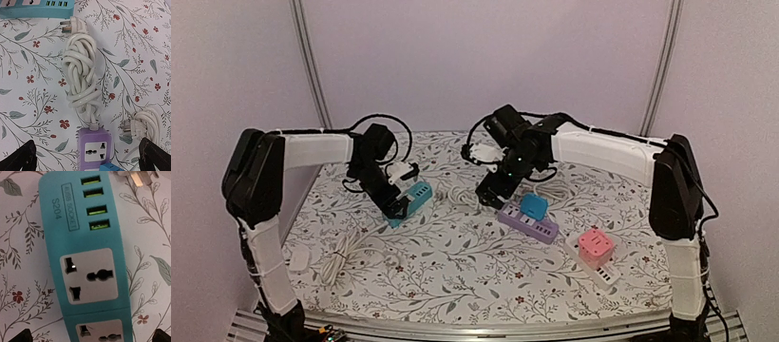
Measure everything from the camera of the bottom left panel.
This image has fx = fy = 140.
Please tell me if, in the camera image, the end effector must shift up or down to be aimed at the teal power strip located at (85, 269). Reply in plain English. Looks like up.
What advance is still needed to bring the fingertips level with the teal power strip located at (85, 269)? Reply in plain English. 0.017m or so.
